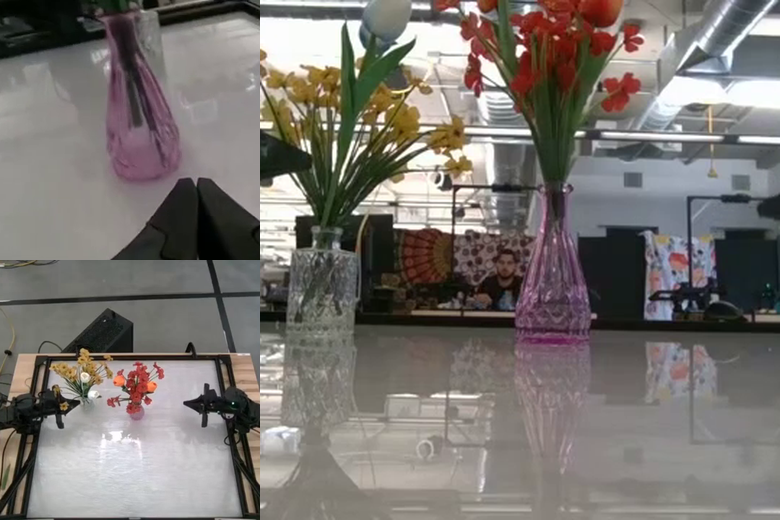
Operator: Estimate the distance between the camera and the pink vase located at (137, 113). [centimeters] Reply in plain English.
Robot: The pink vase located at (137, 113) is at a depth of 29.5 centimeters.
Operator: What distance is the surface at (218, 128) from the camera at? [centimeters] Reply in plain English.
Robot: The camera sees the surface at (218, 128) at a depth of 36.8 centimeters.
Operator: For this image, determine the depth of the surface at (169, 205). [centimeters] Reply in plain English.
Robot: From where the picture was taken, the surface at (169, 205) is about 8.1 centimeters away.
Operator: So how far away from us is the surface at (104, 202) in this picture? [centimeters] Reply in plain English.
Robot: The image puts the surface at (104, 202) at a depth of 30.5 centimeters.
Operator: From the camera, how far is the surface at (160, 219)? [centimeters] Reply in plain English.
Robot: The surface at (160, 219) is at a depth of 7.4 centimeters.
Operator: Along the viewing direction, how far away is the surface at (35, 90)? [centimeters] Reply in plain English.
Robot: The camera sees the surface at (35, 90) at a depth of 54.5 centimeters.
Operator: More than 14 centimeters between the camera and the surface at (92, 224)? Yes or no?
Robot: yes
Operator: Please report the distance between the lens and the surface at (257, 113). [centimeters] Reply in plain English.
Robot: From where the picture was taken, the surface at (257, 113) is about 37.9 centimeters away.
